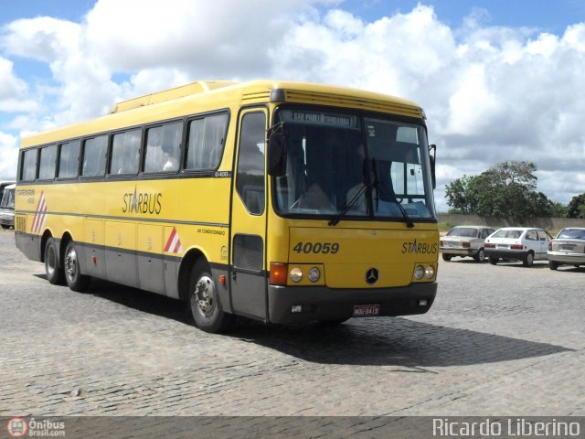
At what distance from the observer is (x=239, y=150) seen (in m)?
9.54

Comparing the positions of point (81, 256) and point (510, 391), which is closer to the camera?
point (510, 391)

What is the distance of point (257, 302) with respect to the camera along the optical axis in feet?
29.1

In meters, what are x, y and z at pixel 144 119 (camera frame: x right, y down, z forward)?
(-2.47, -1.67, 12.42)

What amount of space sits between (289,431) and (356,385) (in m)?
1.74

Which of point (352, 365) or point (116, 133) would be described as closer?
point (352, 365)

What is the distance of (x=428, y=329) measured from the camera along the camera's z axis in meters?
11.2

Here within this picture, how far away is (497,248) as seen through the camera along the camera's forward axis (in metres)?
30.6

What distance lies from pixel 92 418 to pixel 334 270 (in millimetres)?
3611

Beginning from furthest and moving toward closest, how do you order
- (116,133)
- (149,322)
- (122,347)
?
(116,133) → (149,322) → (122,347)

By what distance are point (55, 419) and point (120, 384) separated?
1188 millimetres

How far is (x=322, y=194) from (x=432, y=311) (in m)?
5.30

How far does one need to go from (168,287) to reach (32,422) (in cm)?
516

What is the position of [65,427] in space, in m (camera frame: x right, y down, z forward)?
(-1.76, 1.62, 5.77)

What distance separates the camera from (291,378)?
7.63m

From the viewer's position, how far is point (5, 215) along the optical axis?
46.0 metres

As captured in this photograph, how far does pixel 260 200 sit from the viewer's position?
8898 millimetres

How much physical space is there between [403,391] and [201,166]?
4664mm

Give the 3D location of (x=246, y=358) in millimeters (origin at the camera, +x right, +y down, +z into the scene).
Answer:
(-528, 1596, 8508)

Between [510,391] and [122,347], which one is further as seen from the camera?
[122,347]

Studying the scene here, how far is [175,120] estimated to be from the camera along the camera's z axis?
1135cm

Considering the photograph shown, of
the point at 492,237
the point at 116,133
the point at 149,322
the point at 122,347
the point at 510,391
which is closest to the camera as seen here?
the point at 510,391

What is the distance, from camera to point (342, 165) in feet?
29.6
